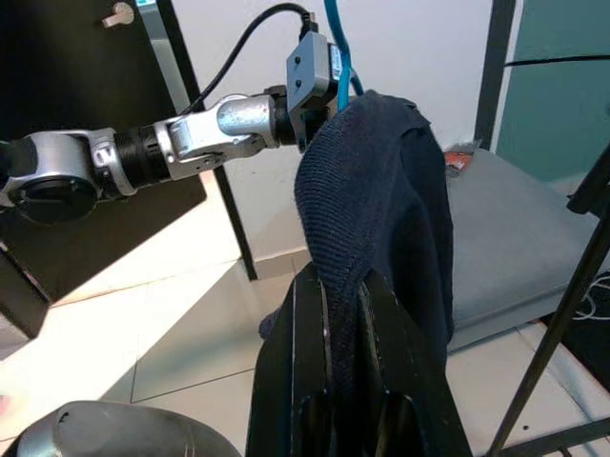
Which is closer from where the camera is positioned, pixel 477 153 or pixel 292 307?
pixel 292 307

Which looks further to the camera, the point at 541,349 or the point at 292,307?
the point at 541,349

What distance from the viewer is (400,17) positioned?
3.131 ft

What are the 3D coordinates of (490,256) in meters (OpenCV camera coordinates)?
(0.399, 0.079, 0.825)

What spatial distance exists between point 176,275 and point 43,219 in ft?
3.473

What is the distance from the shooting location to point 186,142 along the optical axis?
36.1 centimetres

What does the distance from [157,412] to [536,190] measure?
0.941m

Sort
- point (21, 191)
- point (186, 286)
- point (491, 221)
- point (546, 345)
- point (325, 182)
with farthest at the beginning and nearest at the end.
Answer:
point (186, 286) > point (491, 221) > point (546, 345) > point (21, 191) > point (325, 182)

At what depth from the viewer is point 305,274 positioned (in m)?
0.087

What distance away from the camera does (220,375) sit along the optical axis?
1032 millimetres

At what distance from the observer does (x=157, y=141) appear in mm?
359

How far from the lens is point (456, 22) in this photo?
985 mm

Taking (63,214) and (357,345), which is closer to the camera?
(357,345)

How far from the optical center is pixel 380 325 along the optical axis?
0.073 metres

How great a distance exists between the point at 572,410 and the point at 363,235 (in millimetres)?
1044

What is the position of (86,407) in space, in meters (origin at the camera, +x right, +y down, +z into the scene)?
(-0.188, 0.162, 0.330)

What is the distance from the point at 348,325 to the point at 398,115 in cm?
8.5

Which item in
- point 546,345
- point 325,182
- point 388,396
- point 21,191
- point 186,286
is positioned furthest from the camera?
point 186,286

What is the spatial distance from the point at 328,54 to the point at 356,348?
263 mm

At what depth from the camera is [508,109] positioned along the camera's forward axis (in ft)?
3.696

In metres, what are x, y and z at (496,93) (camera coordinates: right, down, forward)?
(0.546, -0.359, 1.095)

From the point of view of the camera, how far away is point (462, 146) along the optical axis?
3.686ft
